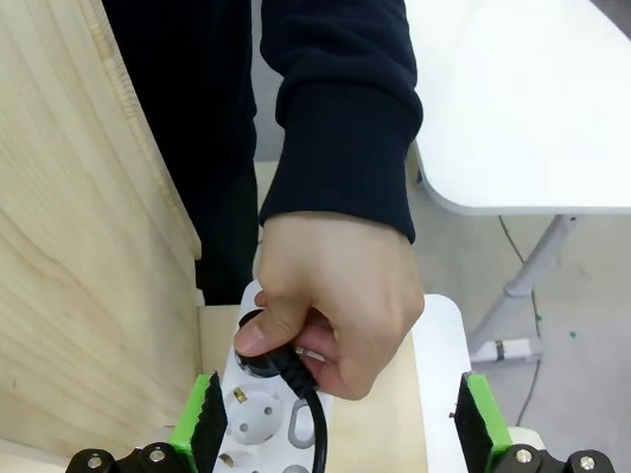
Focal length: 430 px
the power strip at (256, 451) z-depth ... 224 millimetres
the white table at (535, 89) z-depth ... 580 millimetres
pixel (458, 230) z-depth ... 1511 millimetres
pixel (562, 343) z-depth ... 1231 millimetres
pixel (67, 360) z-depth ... 130 millimetres
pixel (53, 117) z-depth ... 141 millimetres
